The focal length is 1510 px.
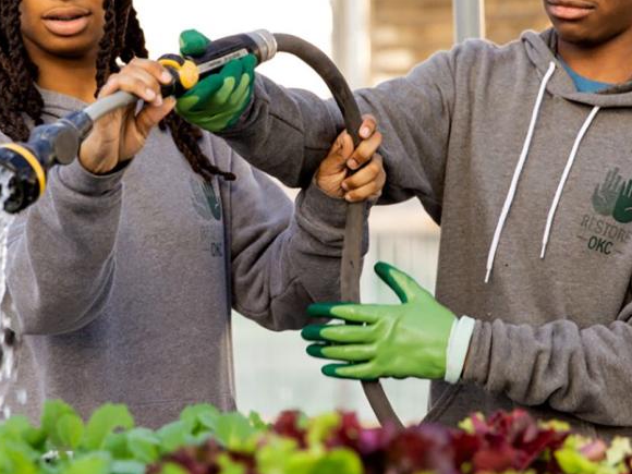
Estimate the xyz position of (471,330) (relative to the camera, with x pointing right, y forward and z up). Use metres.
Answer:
(0.17, 1.70, -0.10)

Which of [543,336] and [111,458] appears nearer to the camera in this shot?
[111,458]

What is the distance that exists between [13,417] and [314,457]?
1.34 ft

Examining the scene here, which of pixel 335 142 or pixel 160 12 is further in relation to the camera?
pixel 160 12

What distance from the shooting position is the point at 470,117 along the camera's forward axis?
1.92m

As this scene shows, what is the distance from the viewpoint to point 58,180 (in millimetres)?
1587

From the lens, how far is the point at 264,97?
177cm

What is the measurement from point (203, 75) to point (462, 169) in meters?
0.41

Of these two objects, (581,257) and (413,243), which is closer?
(581,257)

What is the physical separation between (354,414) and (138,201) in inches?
24.4

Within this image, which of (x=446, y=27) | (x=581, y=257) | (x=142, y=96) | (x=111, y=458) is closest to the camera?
(x=111, y=458)

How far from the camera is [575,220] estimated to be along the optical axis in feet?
6.02

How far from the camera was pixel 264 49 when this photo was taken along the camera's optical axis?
5.75 ft

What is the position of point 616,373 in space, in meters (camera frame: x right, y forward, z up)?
(0.33, 1.70, -0.15)

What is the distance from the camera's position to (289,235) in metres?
1.90

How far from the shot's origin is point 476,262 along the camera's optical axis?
1891mm

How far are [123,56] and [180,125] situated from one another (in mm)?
120

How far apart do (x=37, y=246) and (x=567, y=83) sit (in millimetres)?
706

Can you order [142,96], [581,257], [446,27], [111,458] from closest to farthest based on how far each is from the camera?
[111,458], [142,96], [581,257], [446,27]

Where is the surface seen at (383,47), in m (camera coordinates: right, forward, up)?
(0.26, 5.96, 0.75)

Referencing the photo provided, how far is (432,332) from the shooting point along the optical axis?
1.71 meters

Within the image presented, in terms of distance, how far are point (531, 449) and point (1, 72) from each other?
0.88 m

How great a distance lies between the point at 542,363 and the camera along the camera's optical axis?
1.68m
